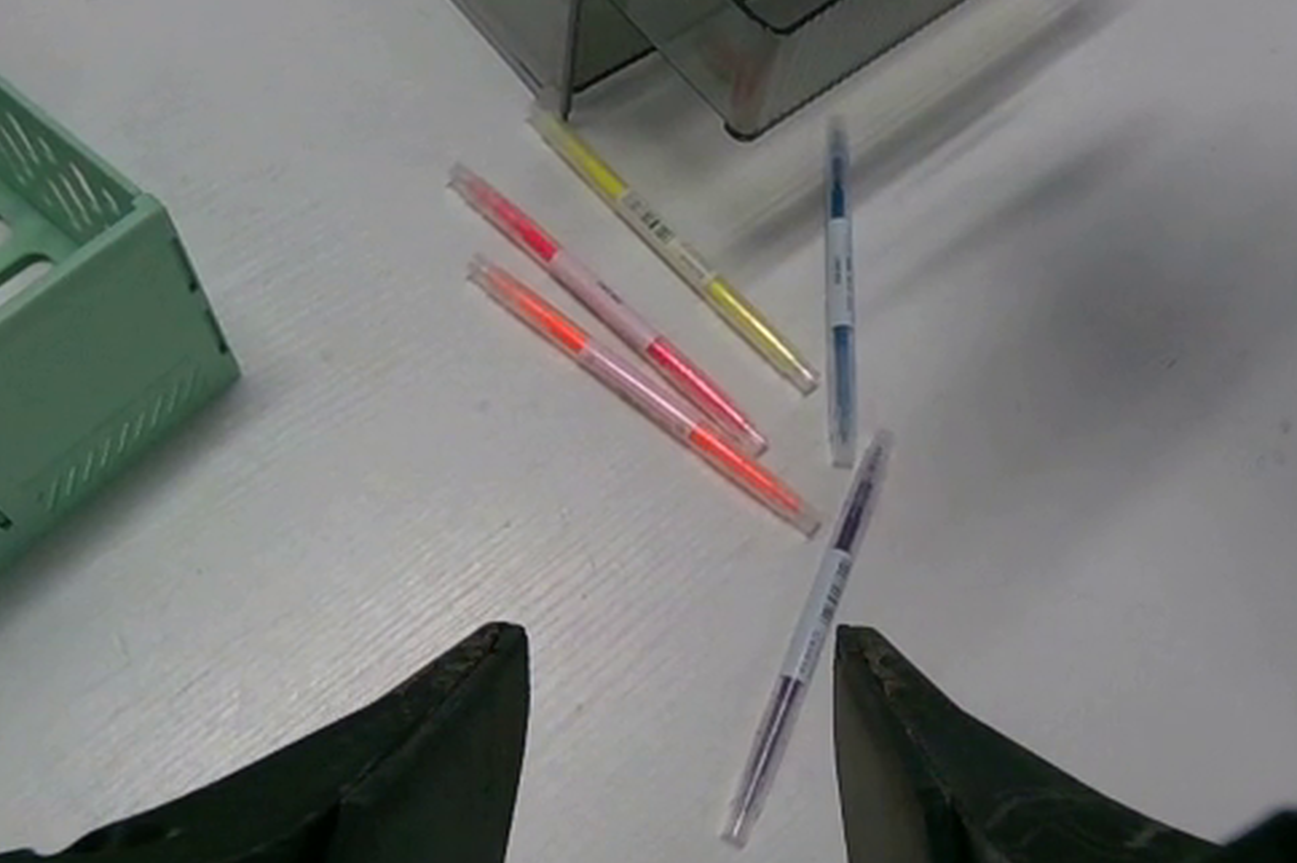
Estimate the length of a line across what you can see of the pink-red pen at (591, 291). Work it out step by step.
Actual size ≈ 15.7 cm
Opposite edges: (453, 168), (766, 449)
Size in pixels = √((766 − 453)² + (449 − 168)²) = 421 px
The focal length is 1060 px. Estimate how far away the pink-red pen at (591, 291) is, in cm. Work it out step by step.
Distance from the camera = focal length × actual size / size in pixels = 1060 × 15.7 / 421 = 39.5 cm
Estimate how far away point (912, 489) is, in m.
0.382
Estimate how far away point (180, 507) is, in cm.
33.0
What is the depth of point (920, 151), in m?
0.439
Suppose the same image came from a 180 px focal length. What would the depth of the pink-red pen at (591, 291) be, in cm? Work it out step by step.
Distance from the camera = focal length × actual size / size in pixels = 180 × 15.7 / 421 = 6.7 cm
